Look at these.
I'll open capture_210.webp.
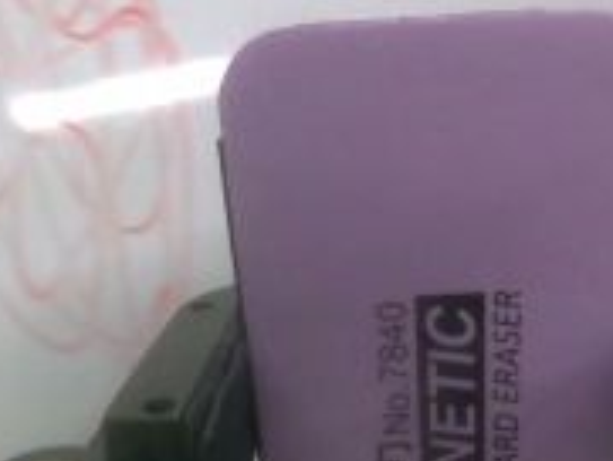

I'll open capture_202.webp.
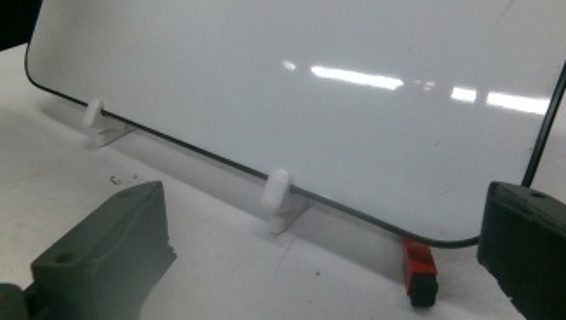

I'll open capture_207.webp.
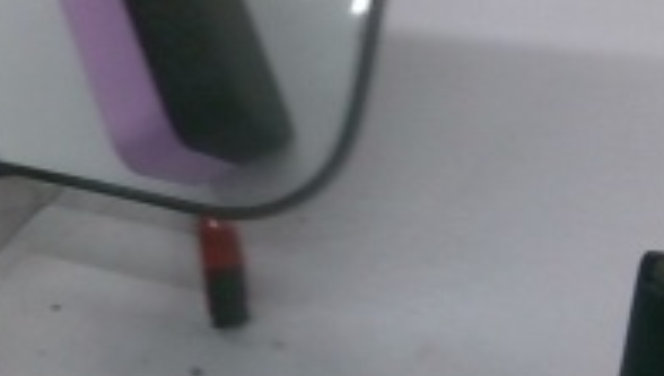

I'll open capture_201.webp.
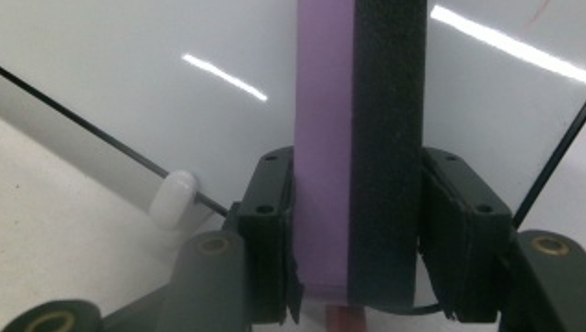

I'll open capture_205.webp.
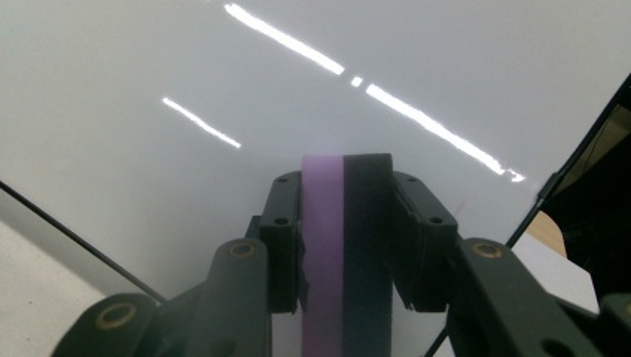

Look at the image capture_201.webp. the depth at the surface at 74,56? roughly 158 mm
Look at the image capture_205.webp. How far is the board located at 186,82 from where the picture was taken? roughly 145 mm
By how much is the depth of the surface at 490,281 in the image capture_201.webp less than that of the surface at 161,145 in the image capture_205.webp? 76 mm
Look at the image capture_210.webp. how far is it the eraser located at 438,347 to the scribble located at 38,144 roughly 117 mm
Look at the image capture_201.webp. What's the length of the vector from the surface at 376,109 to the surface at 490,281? roughly 38 mm
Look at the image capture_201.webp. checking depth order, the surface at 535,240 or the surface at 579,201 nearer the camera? the surface at 535,240
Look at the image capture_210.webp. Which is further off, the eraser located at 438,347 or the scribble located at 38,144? the scribble
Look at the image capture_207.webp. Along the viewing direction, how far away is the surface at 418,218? roughly 230 mm
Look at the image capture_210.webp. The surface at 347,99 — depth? roughly 79 mm
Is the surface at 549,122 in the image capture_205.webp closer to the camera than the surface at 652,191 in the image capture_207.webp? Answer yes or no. yes
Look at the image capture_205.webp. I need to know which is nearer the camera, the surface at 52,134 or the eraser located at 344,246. the eraser located at 344,246
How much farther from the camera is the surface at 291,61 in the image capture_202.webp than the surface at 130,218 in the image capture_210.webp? 27 mm
